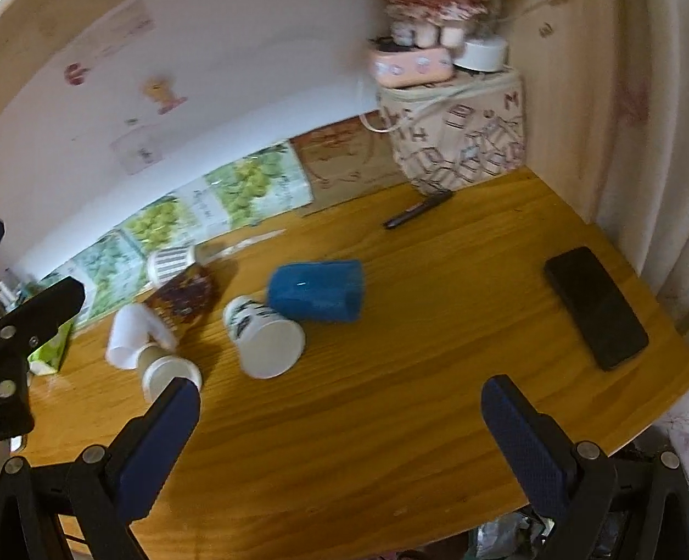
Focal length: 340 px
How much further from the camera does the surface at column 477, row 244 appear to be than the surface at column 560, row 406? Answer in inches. Around 5.6in.
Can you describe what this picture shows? An open gripper is over a wooden desk with several cups on the left, a black phone on the right, and a pale printed box-shaped item at the back.
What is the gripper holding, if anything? Nothing
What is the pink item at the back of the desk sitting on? A pale box-shaped item with printed drawings
